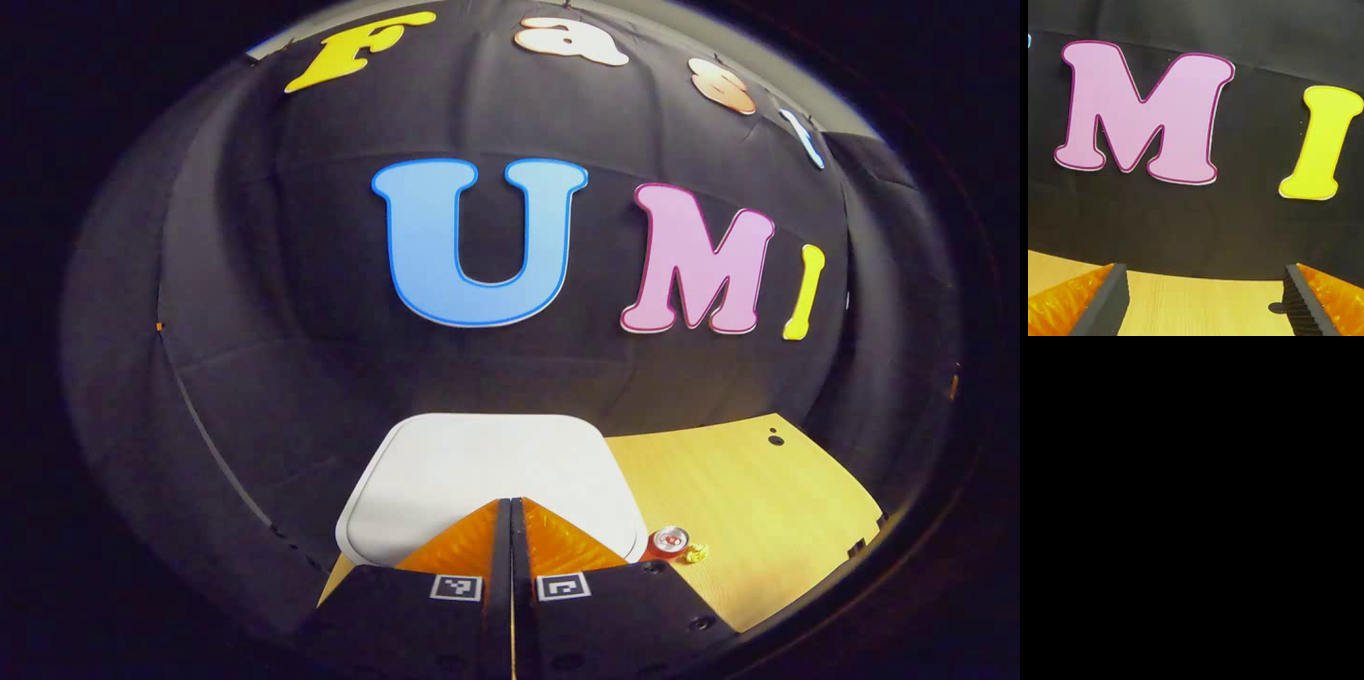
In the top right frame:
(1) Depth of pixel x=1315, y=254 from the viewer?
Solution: Around 88.7 centimeters
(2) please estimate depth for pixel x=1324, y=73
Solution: Around 70.3 centimeters
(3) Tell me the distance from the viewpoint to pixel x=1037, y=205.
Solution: Around 79.9 centimeters
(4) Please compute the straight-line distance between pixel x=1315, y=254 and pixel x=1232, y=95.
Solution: Around 56.5 centimeters
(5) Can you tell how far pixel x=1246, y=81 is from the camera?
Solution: Around 69.9 centimeters
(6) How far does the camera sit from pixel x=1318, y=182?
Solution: Around 79.8 centimeters
